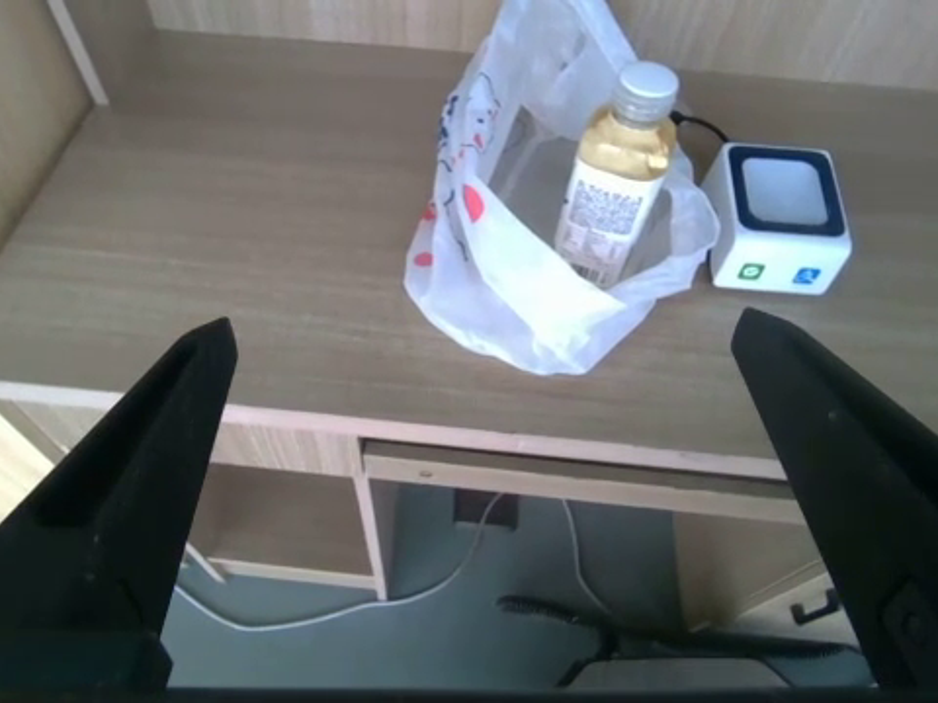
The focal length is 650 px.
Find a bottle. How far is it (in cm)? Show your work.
Location: (628, 137)
Opposite edges: (577, 156), (659, 186)
Apparent size = sqrt((659 - 577)^2 + (186 - 156)^2) = 87 px
True size: about 5.8 cm
Distance from the camera = focal length * true size / apparent size = 650 * 5.8 / 87 = 43.3 cm
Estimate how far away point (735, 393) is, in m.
0.482
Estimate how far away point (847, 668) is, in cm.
108.6
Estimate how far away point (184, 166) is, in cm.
59.8
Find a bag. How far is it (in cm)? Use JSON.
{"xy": [493, 286], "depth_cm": 45.5}
